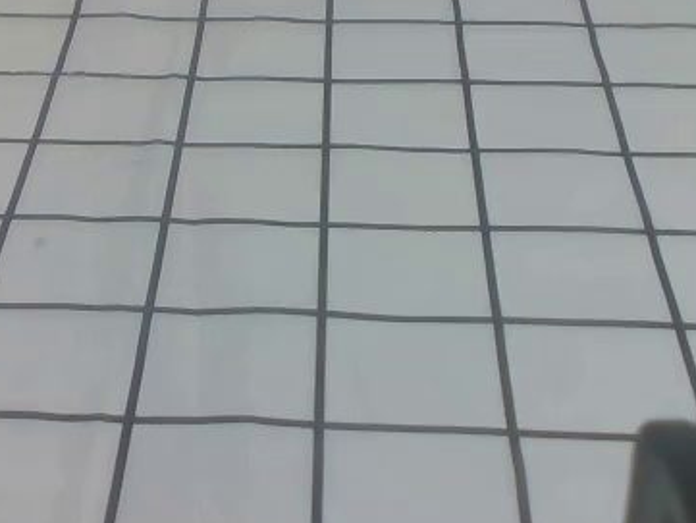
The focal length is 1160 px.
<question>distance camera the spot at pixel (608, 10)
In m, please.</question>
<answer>0.443</answer>
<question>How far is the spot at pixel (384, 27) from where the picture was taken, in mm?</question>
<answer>432</answer>
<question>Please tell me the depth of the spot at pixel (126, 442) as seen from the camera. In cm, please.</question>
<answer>28.1</answer>
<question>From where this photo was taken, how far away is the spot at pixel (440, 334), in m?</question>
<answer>0.312</answer>
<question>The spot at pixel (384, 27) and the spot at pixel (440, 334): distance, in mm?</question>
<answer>160</answer>
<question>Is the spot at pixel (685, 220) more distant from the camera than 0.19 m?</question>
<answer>yep</answer>
